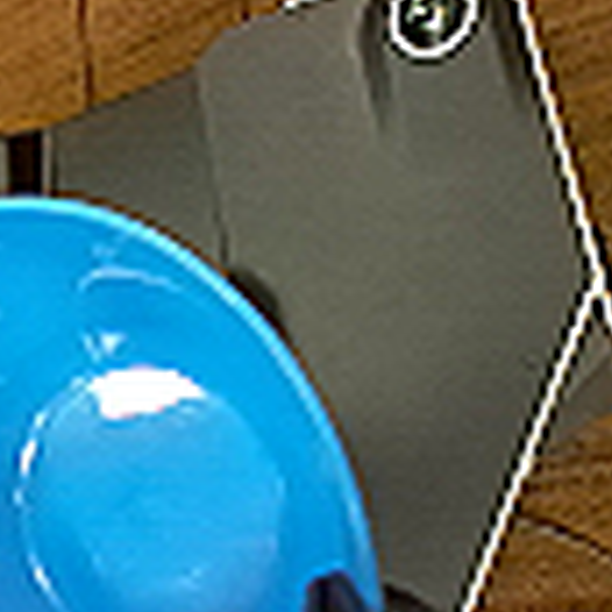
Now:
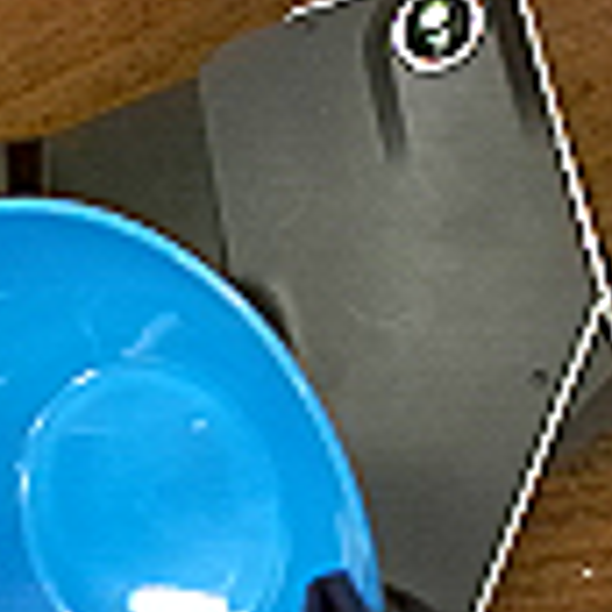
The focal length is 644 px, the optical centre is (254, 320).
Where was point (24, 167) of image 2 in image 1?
[25, 161]
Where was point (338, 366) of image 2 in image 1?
[334, 354]
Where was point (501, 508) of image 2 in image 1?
[494, 493]
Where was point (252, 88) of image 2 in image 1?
[247, 79]
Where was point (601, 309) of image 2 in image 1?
[594, 293]
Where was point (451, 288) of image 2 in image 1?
[445, 275]
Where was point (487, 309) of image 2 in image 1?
[480, 296]
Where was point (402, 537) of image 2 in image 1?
[398, 521]
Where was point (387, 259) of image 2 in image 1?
[382, 248]
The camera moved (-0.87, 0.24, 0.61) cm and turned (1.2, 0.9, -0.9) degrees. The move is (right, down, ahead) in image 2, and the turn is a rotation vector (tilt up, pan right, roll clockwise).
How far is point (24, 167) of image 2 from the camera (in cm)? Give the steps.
Same point in image 1: (25, 161)
Lens distortion: small
Without the rotation = (25, 161) rotated by (-1.2, -0.9, 0.9) degrees = (17, 171)
Shift in x = 17 - 24 = -7 px, too small to triangulate
Depth by eye ≈ 58.6 cm
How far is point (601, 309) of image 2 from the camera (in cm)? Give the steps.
Same point in image 1: (594, 293)
Lens distortion: small
Without the rotation = (594, 293) rotated by (-1.2, -0.9, 0.9) degrees = (581, 312)
Shift in x = 581 - 601 = -20 px
Pixels from centre = 581 - 254 = 327 px
Depth = (focal length × move right - pixels from centre × move ahead) / shift = (644 × (-0.87) - 327 × 0.61) / (-20) = (-560.28 - 199.47) / (-20) = -759.75 / (-20) = 38.0 cm
